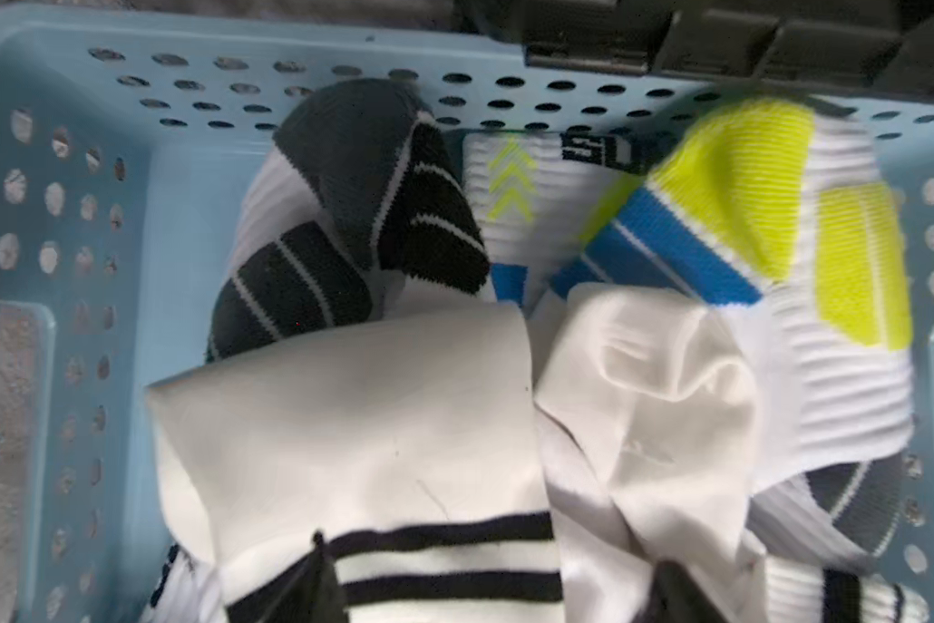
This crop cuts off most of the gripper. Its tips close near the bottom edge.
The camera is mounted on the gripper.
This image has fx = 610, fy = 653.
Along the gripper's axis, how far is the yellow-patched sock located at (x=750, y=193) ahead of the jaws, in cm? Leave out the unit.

8.8

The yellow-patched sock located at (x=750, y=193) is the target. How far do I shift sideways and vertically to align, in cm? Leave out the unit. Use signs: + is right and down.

(+6.7, -2.9)

